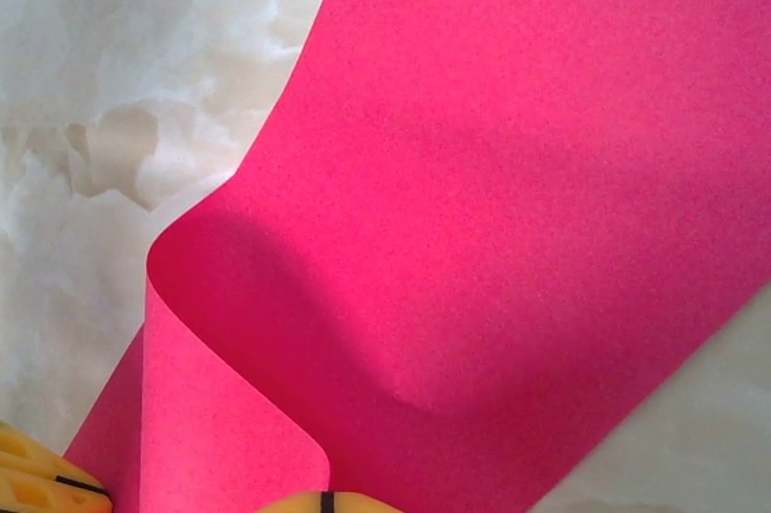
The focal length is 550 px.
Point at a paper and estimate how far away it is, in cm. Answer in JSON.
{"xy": [494, 212], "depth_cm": 9.9}
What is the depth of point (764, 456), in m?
0.080
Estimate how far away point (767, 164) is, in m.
0.079
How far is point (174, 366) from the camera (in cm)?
12.3
